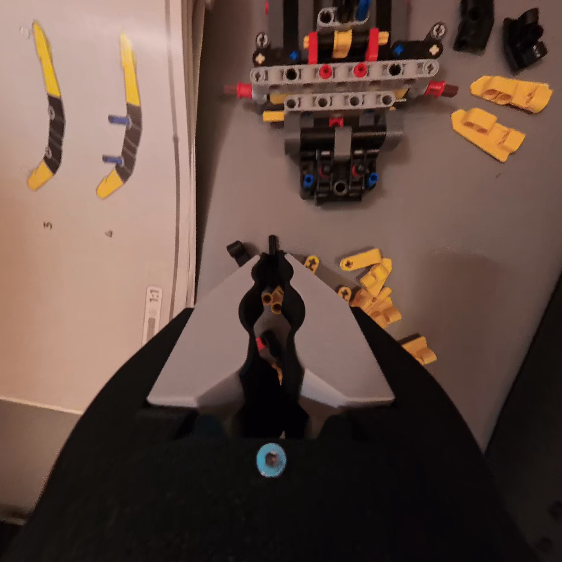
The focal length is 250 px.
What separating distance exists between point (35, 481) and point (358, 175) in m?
0.282

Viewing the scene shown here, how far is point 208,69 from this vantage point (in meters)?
0.147

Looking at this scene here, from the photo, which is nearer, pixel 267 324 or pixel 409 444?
pixel 409 444

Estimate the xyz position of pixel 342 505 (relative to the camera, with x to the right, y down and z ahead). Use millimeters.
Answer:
(11, 39, 43)

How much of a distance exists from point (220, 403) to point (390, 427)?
4.2 centimetres

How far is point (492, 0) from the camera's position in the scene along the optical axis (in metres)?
0.136

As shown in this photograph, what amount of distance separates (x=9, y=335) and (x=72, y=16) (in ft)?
0.595

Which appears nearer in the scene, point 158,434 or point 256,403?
point 158,434

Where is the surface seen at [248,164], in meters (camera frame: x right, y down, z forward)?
(-0.019, -0.069, 0.150)

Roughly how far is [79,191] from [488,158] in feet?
0.778

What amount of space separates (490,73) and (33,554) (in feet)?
0.809

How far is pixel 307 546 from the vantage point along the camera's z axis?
39 mm

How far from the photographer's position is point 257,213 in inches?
5.98

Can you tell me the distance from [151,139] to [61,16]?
5.9cm

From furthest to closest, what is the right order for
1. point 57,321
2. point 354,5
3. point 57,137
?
point 57,321 > point 57,137 > point 354,5

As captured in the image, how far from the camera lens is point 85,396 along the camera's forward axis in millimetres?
159

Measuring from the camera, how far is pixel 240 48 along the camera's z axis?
0.146m

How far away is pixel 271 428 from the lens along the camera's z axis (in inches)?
5.65

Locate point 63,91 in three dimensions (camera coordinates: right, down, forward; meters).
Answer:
(-0.111, -0.096, 0.127)

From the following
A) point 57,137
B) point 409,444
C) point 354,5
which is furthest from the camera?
point 57,137

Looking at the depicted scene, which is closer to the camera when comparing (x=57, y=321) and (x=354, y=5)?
(x=354, y=5)

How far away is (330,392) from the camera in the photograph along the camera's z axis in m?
0.066

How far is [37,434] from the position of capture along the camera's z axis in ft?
0.534
